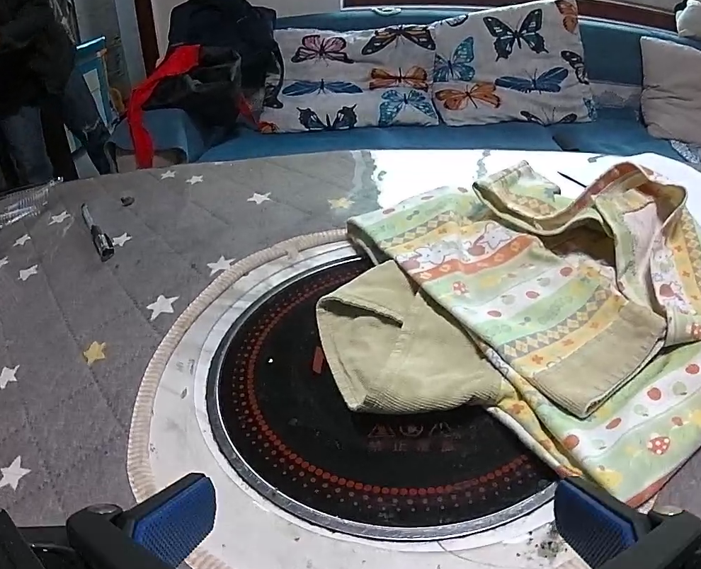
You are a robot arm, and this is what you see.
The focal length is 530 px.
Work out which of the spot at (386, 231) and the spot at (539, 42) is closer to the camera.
The spot at (386, 231).
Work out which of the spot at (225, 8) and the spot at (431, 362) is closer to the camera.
The spot at (431, 362).
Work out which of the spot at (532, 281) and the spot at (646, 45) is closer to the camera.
The spot at (532, 281).
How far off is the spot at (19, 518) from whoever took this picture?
Around 218 millimetres.
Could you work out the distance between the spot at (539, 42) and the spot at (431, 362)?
Around 1755 millimetres.
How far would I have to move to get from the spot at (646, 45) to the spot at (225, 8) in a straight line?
Around 1540 millimetres.
